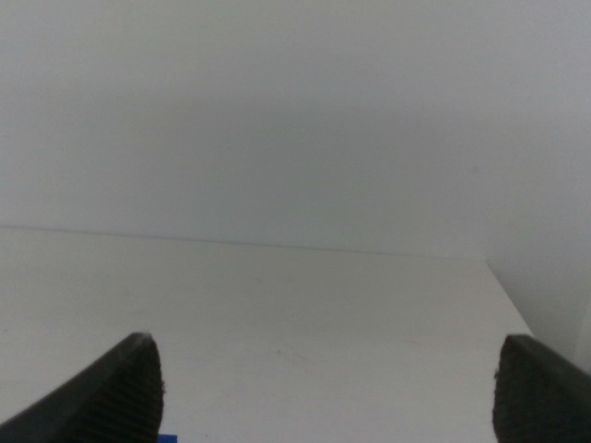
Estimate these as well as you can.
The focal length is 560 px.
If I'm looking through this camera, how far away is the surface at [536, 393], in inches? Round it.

4 in.

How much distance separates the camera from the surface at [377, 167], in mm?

633 mm.

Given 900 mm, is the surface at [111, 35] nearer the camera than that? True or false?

True.

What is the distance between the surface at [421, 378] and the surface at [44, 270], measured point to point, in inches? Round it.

16 in.

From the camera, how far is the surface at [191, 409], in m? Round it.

0.39 m.

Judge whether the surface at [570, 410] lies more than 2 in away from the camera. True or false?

True.

